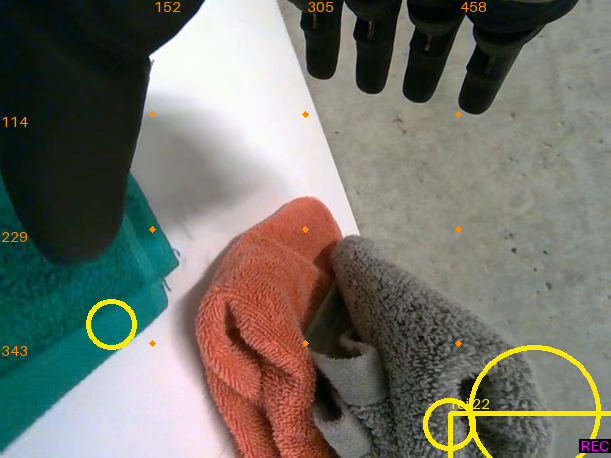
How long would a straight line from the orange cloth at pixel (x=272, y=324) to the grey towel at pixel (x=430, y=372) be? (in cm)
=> Approximately 7.1 centimeters
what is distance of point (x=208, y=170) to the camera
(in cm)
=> Approximately 25.0 centimeters
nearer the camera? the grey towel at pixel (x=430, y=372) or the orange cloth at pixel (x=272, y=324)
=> The grey towel
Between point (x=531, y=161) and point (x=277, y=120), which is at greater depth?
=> Point (x=531, y=161)
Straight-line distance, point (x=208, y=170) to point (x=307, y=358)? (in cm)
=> Approximately 14.0 centimeters
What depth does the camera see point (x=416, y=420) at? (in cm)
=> Approximately 13.4 centimeters
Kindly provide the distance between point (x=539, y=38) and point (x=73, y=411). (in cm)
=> Approximately 57.1 centimeters
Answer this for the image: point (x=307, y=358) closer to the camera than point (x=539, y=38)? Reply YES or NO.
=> YES
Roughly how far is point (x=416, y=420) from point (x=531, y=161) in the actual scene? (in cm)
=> Approximately 47.8 centimeters
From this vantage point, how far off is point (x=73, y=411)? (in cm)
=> Approximately 13.5 centimeters
